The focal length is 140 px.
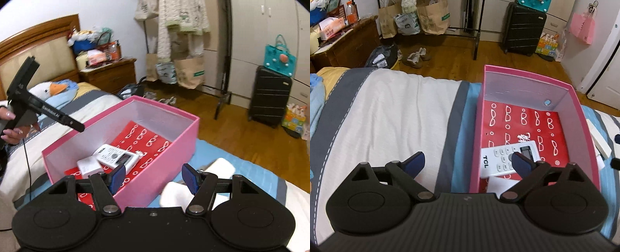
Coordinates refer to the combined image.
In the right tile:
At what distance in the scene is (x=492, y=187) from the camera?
206mm

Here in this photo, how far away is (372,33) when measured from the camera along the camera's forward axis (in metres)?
0.642

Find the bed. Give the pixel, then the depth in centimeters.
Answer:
(387, 120), 29.6 centimeters

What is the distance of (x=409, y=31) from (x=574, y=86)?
1683 mm

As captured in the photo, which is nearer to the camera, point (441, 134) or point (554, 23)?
point (441, 134)

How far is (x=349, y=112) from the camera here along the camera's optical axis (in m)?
0.294

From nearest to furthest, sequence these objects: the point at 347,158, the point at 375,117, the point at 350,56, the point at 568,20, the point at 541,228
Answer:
the point at 541,228, the point at 347,158, the point at 375,117, the point at 350,56, the point at 568,20

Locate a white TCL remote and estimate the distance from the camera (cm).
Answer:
(505,160), 24.5 cm

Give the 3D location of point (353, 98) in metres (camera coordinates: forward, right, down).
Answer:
(0.320, -0.326, -0.064)

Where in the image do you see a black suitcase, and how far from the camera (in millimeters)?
(523, 29), 1070 millimeters

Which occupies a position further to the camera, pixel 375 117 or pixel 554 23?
pixel 554 23

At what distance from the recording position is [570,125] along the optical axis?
0.825 ft

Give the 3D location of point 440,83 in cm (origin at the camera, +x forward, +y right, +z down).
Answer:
(38.1, -7.2, -10.0)

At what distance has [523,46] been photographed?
1230 millimetres

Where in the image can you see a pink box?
(476, 135)

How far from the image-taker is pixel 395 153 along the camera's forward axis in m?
0.258

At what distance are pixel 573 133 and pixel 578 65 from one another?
137.3 cm

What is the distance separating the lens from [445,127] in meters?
0.303

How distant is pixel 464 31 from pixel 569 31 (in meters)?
1.160

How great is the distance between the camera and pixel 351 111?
0.297 m

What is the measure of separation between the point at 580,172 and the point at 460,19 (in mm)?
1629
